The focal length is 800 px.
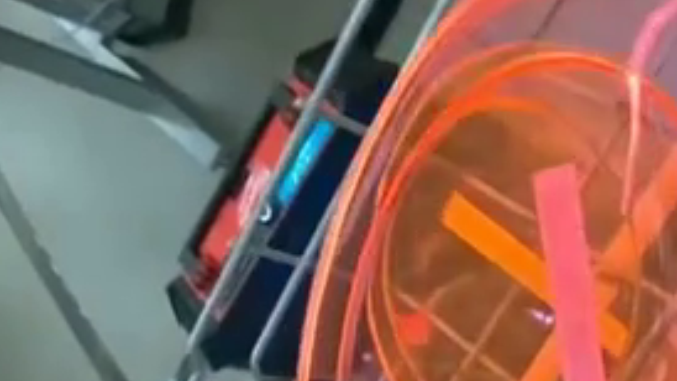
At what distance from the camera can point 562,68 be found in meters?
0.14

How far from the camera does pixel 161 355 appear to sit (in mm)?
1914

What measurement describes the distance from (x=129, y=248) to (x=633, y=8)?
205.9cm

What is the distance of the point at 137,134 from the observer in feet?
7.24

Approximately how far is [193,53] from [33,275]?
93.3 cm

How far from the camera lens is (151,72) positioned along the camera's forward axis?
7.126 feet

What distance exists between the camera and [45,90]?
2.64 m

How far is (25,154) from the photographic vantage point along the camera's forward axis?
2.63m

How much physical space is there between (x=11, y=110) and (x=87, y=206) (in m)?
0.74

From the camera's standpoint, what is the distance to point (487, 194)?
13.8 cm

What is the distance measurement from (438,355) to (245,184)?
1117mm

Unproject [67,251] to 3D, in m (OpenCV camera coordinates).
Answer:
(-0.816, 0.179, 2.322)

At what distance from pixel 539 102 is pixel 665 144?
0.03 m

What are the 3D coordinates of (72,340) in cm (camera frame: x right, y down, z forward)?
(-76.4, 42.7, 219.5)

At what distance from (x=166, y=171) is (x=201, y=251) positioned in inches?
33.02

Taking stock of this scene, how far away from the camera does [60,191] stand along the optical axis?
2418 millimetres

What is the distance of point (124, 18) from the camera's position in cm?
207.1

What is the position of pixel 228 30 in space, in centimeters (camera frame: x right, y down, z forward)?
(-27.5, -38.6, 198.0)
